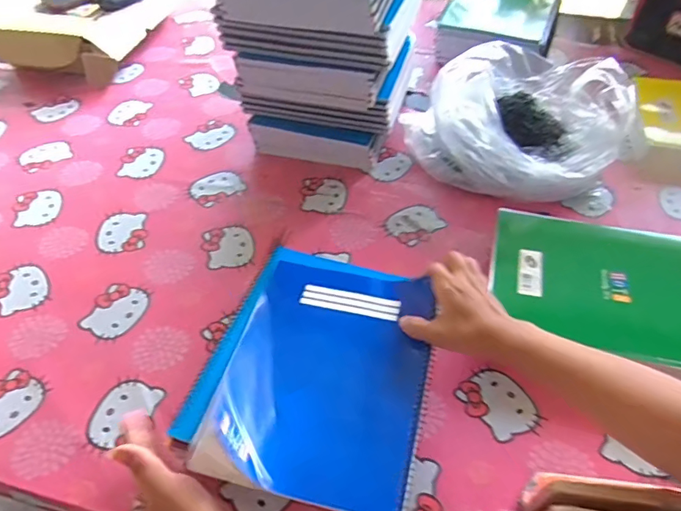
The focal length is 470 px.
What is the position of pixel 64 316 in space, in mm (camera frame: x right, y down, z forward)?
(-356, 80, 642)

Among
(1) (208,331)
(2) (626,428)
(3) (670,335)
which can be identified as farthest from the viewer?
(3) (670,335)

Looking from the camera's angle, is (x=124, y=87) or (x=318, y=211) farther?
(x=124, y=87)

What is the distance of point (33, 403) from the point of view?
1.865 feet

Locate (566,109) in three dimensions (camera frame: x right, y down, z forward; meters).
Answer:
(0.361, -0.232, 0.738)

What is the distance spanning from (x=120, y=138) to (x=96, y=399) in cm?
50.8

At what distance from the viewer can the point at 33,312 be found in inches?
25.69

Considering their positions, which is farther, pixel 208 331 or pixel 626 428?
pixel 208 331

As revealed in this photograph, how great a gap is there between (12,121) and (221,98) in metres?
0.383

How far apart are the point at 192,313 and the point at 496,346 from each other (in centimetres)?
39.1

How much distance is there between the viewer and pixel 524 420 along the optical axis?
0.505 metres

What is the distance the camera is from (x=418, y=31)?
3.787 feet

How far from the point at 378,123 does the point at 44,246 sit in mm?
528

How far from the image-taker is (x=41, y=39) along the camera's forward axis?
0.989 metres

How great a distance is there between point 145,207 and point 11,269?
196mm

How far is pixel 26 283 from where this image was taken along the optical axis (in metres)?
0.681

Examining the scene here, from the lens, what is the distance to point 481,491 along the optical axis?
1.518 feet

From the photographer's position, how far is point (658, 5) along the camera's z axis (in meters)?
0.990

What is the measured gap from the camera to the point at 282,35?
66.7 cm

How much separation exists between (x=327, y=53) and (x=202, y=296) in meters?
0.372

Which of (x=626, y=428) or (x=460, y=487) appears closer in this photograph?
(x=626, y=428)

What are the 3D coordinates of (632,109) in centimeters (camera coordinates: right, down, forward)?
(43.5, -21.6, 68.2)

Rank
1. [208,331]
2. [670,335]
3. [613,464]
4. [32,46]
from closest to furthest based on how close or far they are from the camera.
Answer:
[613,464] < [208,331] < [670,335] < [32,46]
